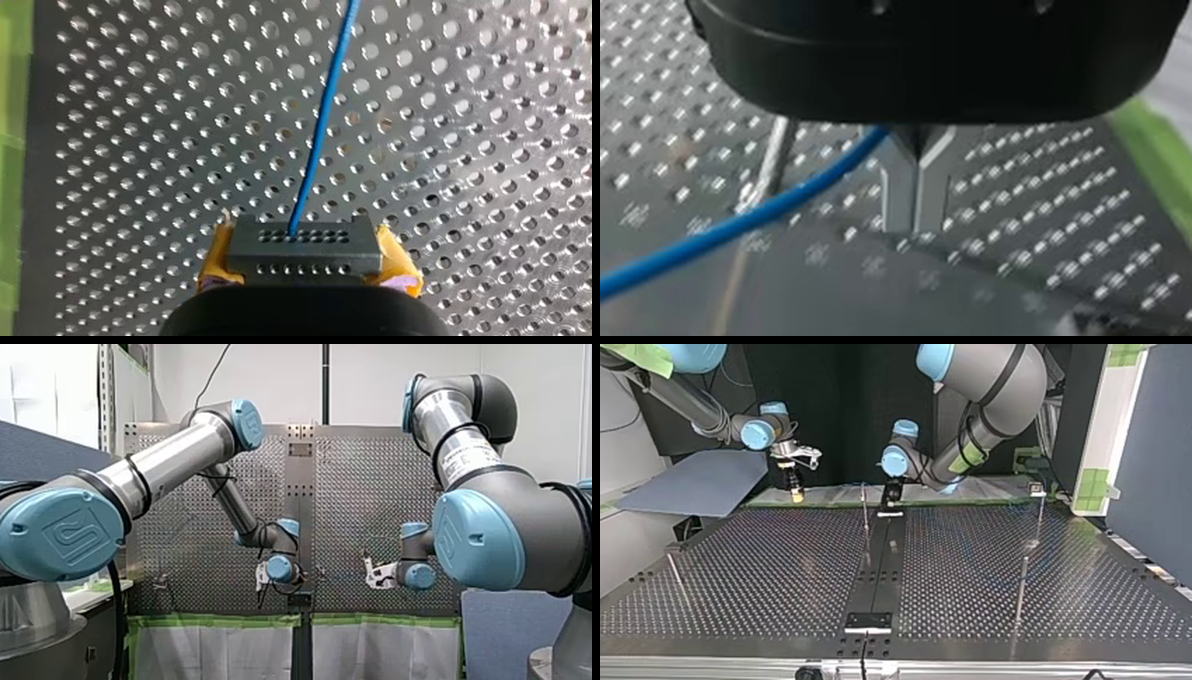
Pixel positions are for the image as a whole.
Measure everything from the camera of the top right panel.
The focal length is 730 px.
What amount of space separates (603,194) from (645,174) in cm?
2.0

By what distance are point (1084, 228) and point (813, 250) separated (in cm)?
13.1

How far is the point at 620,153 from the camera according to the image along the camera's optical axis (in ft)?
0.83

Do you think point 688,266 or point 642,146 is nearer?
point 688,266

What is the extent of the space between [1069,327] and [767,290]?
105mm

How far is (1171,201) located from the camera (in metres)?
0.37

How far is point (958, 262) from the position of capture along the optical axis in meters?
0.27

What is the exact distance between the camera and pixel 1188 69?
2.007ft

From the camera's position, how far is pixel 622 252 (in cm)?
21.4

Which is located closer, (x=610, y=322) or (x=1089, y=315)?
(x=610, y=322)

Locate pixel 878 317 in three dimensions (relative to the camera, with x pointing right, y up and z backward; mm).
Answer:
(-5, -47, -230)

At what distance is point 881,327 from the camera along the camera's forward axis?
22.6 cm

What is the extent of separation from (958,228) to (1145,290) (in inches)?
3.07

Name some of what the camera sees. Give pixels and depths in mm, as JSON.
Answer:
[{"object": "thin metal post", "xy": [773, 158], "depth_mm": 247}]

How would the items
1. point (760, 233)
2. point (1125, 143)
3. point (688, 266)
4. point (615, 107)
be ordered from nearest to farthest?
point (688, 266) < point (760, 233) < point (615, 107) < point (1125, 143)

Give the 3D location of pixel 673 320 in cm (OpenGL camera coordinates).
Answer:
(-6.1, -4.2, -20.0)

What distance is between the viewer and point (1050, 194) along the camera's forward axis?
0.34 m

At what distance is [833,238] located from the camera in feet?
0.84
